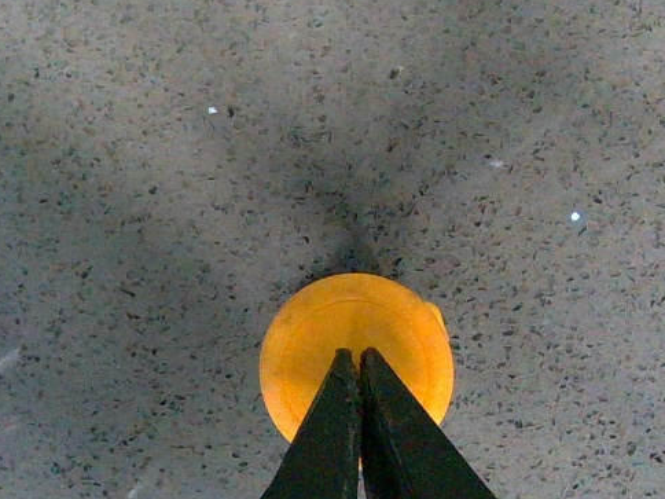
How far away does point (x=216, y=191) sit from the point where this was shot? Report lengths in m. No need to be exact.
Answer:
roughly 0.17 m
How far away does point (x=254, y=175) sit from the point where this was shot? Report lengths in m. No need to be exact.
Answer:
roughly 0.17 m
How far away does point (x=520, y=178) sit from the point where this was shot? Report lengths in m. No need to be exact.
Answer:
roughly 0.17 m
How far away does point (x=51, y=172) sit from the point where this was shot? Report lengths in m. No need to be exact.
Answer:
roughly 0.17 m
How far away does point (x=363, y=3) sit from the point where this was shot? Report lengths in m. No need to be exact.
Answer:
roughly 0.18 m
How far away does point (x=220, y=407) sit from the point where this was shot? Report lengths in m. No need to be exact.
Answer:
roughly 0.17 m
